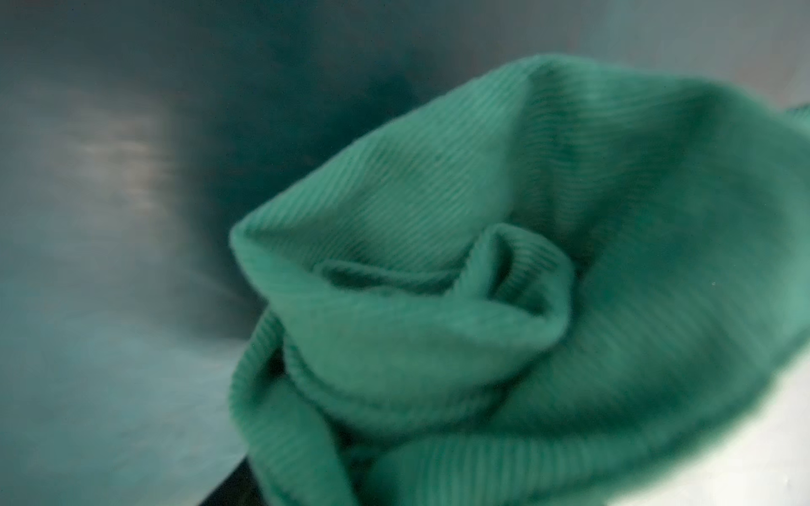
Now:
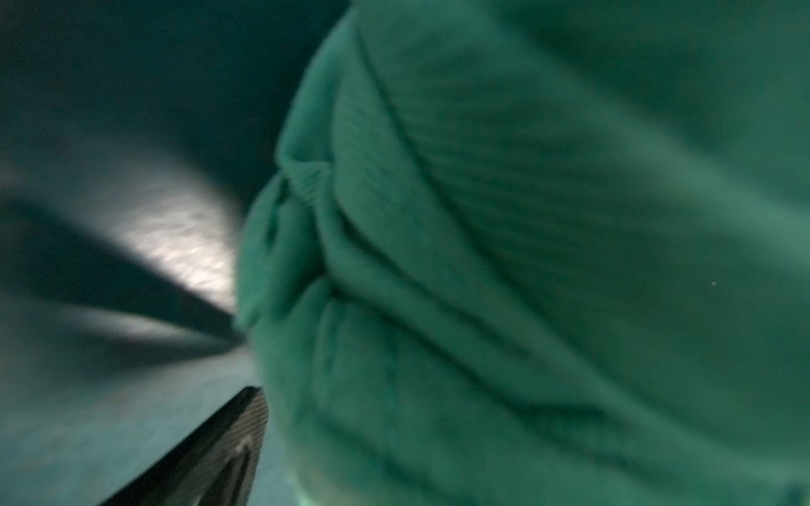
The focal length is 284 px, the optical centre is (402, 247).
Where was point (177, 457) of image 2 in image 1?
on the gripper
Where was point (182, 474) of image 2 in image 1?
on the gripper
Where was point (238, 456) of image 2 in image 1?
on the gripper
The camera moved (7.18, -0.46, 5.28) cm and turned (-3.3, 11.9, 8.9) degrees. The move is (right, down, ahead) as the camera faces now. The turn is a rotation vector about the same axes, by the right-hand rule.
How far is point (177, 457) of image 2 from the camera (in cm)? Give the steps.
Same point in image 1: it moves with the camera, so can't triangulate
Depth ≈ 6.5 cm
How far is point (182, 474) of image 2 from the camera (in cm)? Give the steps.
Same point in image 1: it moves with the camera, so can't triangulate
Depth ≈ 6.1 cm
